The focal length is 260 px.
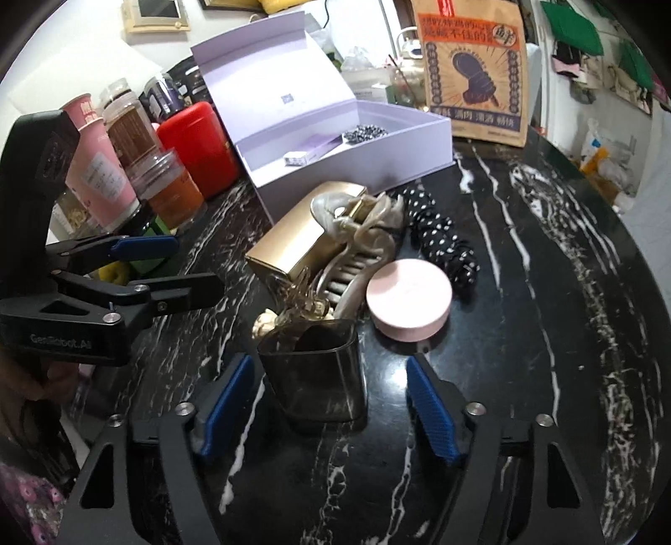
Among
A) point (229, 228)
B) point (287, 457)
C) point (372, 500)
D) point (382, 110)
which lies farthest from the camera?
point (382, 110)

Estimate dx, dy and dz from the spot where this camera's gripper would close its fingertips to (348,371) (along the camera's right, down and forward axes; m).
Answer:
(0.007, 0.001, -0.020)

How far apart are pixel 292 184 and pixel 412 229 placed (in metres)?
0.11

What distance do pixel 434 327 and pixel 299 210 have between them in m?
0.13

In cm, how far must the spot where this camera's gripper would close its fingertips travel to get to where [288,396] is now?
3.0

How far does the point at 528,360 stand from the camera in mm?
113

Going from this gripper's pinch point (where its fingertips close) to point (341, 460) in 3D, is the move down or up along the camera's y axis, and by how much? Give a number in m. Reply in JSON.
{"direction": "down", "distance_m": 0.054}

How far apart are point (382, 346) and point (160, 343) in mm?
196

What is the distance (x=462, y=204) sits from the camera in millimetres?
210

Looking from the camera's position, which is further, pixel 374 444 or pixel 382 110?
pixel 382 110

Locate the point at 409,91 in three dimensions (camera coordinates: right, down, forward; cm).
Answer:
(15.8, -39.4, 39.4)

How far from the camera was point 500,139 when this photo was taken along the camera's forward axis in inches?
10.53

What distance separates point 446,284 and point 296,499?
146 mm

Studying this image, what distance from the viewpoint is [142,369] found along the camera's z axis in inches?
7.23

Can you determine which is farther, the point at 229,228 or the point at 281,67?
the point at 281,67

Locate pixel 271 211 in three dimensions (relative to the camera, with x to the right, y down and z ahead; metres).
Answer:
(-0.052, -0.066, 0.217)

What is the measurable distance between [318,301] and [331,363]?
5.1 cm

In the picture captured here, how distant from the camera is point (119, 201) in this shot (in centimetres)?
21.5

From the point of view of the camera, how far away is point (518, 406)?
0.330ft

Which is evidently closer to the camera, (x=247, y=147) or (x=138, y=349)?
(x=138, y=349)

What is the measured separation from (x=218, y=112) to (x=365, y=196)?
354 millimetres

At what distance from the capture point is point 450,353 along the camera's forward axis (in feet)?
0.44

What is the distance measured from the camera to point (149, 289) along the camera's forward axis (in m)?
0.09

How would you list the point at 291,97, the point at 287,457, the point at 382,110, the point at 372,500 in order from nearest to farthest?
the point at 372,500
the point at 287,457
the point at 382,110
the point at 291,97

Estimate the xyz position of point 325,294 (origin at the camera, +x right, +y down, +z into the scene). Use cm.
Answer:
(-0.3, 0.5, 16.0)

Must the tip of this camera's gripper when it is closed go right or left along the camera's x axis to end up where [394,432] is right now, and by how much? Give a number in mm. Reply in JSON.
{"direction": "right", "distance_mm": 32}

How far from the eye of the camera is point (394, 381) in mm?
133
